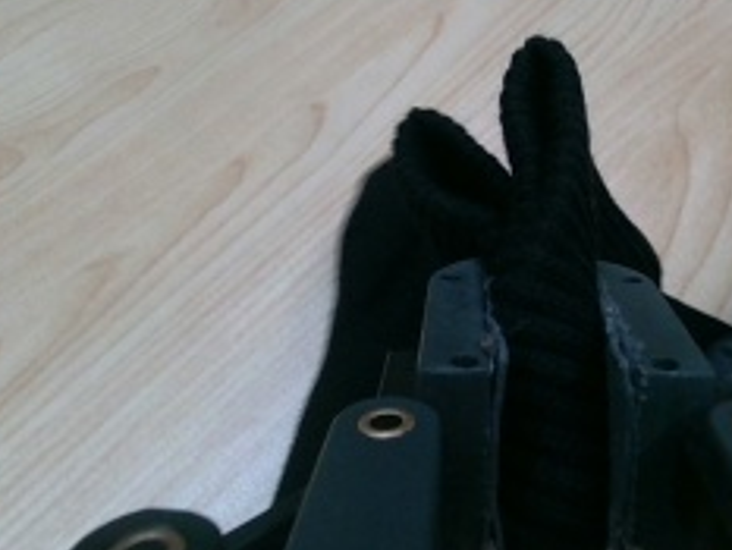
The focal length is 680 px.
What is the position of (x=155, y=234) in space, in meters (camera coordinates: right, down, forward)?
(-0.059, -0.012, 0.206)

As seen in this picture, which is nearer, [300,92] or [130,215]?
[130,215]

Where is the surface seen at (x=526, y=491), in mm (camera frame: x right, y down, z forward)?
(20, 27, 83)

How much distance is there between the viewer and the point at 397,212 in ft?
0.650

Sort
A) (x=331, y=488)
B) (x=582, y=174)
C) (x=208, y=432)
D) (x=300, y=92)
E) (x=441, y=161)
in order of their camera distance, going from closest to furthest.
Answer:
1. (x=331, y=488)
2. (x=582, y=174)
3. (x=441, y=161)
4. (x=208, y=432)
5. (x=300, y=92)

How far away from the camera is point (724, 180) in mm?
195

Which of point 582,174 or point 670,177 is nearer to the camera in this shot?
point 582,174

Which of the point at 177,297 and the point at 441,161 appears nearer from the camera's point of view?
the point at 441,161

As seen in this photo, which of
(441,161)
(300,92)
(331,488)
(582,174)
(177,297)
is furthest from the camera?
(300,92)

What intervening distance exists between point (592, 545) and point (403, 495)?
35 mm

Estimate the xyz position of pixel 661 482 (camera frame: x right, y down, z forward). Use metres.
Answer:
(0.034, 0.024, 0.074)

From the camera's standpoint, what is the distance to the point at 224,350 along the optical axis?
18.0 cm

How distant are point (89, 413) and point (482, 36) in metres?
0.178

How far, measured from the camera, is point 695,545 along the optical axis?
0.069m

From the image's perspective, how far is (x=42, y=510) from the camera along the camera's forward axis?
161mm

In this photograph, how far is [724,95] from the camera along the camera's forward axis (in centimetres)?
21.7

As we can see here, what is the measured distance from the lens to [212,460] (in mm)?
163

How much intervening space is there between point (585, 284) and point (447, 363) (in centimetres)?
2.7

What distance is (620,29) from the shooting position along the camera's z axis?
0.797 ft

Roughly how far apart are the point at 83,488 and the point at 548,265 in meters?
0.123

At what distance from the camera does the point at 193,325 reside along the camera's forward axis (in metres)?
0.186

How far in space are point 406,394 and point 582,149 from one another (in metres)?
0.055

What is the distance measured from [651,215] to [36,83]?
0.209 metres
